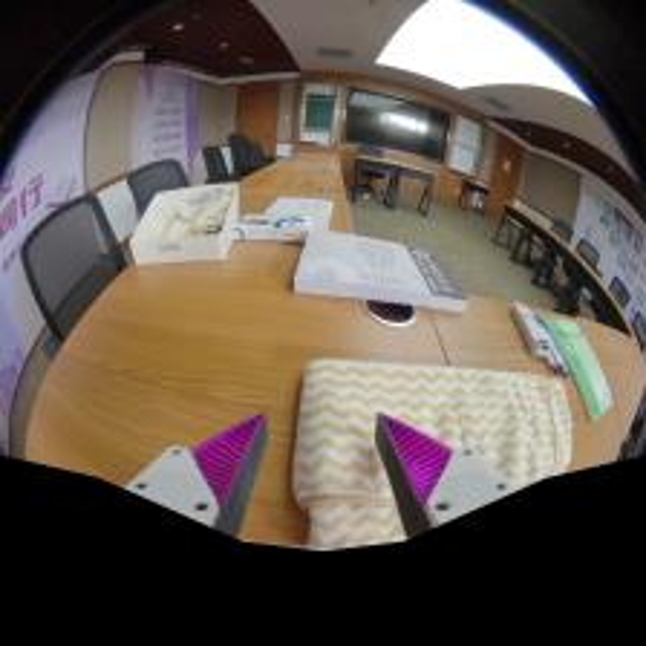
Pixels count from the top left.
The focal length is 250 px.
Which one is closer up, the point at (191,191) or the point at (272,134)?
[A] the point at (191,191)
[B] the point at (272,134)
[A]
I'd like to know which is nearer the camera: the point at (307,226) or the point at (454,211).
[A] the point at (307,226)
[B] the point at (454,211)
[A]
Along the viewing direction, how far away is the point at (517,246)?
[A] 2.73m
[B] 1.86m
[A]
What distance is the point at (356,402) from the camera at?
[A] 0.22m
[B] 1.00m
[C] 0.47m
[A]
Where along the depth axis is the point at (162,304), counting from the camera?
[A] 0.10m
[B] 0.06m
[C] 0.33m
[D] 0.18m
[C]
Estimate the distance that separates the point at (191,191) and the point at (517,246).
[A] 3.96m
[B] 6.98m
[A]
